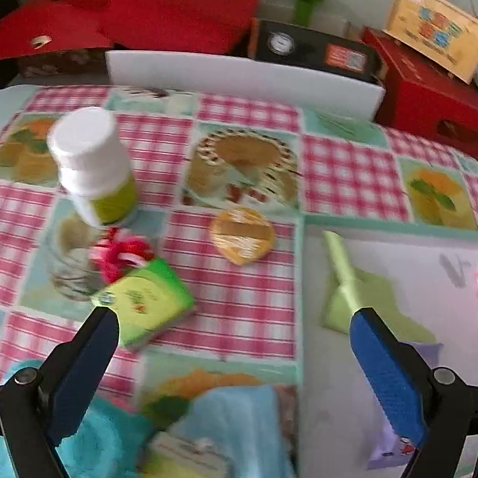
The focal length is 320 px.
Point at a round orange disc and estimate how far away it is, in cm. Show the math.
Location: (241, 235)
Edge pixels: (218, 213), (265, 256)
Size in the image = √((265 − 218)² + (256 − 213)²) = 64 px
True size ≈ 5.4 cm
Distance = focal length × true size ÷ size in the image = 320 × 5.4 ÷ 64 = 27.0 cm
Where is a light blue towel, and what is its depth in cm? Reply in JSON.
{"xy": [259, 443], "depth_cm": 14.6}
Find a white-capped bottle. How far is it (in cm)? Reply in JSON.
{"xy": [92, 165], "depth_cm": 19.6}
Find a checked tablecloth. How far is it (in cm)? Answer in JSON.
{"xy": [249, 283], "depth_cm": 25.1}
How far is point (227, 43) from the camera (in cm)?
37.2
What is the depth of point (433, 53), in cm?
44.5
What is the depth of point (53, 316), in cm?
21.8
